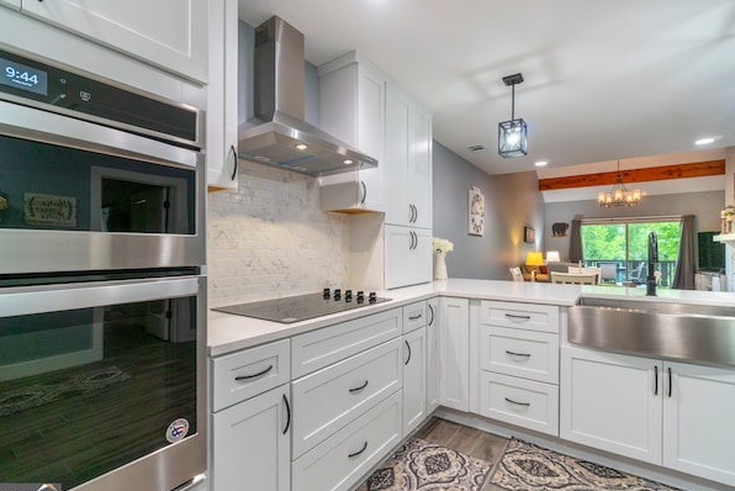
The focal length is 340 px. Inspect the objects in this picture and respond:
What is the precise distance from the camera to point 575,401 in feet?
6.54

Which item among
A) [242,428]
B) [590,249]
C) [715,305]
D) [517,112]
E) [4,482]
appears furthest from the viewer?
[590,249]

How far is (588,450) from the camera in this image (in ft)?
6.59

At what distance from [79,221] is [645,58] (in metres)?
3.04

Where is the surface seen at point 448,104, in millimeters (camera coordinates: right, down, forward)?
(697, -1215, 2877)

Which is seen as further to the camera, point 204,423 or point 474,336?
point 474,336

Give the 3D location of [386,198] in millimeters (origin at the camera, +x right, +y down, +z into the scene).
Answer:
(145, -355, 2509)

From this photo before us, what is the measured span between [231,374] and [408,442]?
1555 millimetres

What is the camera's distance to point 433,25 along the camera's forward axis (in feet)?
6.20

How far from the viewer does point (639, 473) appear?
187 centimetres

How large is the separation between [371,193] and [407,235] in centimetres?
58

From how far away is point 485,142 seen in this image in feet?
12.6

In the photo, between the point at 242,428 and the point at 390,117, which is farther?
the point at 390,117

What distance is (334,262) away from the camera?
2522 mm

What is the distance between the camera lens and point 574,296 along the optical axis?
7.10ft

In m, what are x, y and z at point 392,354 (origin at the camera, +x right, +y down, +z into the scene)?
(0.15, 0.64, 1.96)

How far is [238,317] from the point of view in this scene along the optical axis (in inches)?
60.3

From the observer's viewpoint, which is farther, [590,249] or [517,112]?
[590,249]

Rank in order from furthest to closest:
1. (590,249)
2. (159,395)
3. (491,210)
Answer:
(590,249) > (491,210) > (159,395)

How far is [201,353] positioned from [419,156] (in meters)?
2.39

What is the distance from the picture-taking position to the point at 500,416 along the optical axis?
225 cm

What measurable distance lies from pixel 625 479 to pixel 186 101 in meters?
2.76

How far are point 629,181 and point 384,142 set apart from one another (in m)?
7.92
